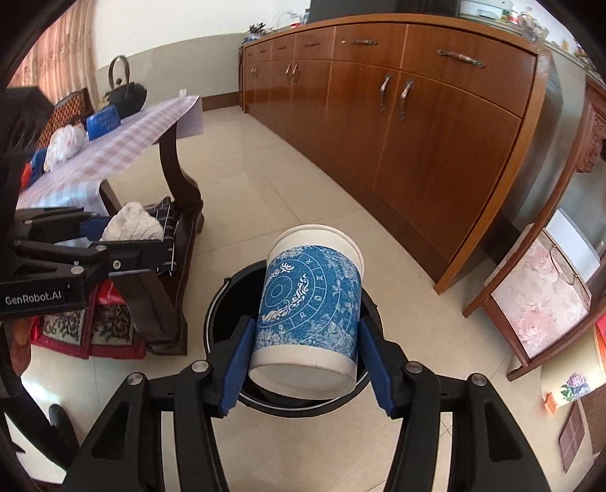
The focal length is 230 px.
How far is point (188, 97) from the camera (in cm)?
46.8
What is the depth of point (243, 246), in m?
0.721
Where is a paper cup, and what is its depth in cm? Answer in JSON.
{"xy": [306, 344], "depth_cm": 9.5}
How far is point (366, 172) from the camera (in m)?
0.797
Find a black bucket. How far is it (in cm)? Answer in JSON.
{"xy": [236, 299], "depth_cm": 35.4}
